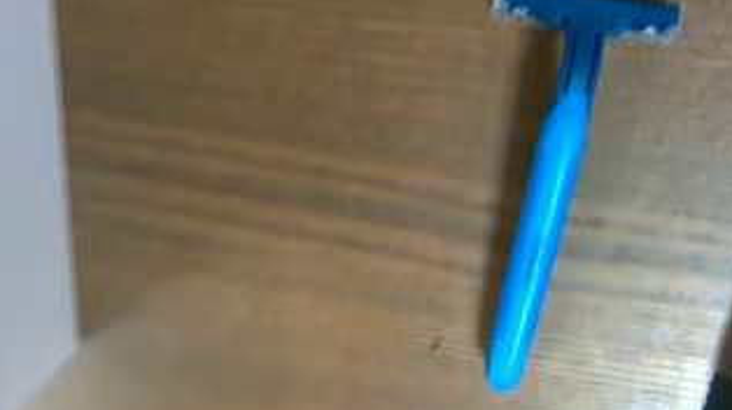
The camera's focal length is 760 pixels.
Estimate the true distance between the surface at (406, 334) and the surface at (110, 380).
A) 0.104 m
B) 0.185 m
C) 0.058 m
A) 0.104 m

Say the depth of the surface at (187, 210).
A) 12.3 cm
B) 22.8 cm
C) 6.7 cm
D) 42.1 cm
B) 22.8 cm

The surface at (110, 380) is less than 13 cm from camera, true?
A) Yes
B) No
B) No

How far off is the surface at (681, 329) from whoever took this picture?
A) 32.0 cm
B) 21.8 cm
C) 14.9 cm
B) 21.8 cm

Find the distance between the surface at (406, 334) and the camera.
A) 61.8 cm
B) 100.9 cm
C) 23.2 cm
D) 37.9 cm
C) 23.2 cm

